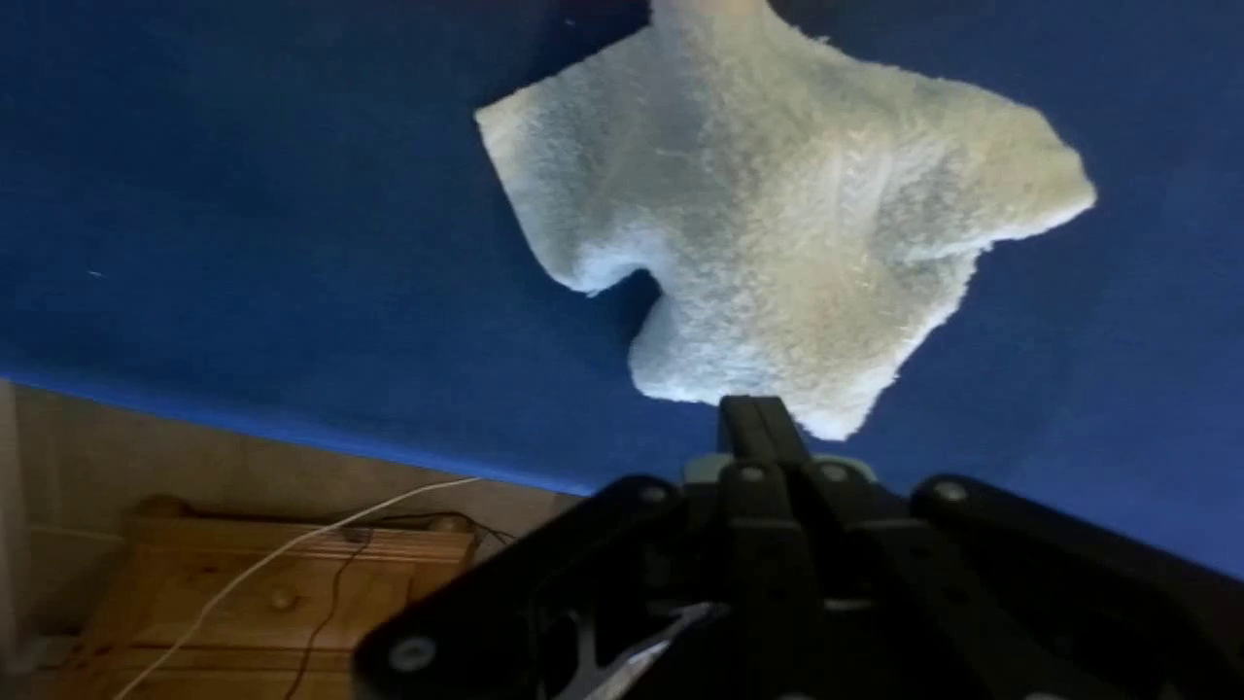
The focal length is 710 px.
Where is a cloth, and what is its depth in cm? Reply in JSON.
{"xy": [805, 178], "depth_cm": 20.3}
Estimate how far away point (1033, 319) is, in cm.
35.6
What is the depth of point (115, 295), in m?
0.275
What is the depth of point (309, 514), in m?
1.404
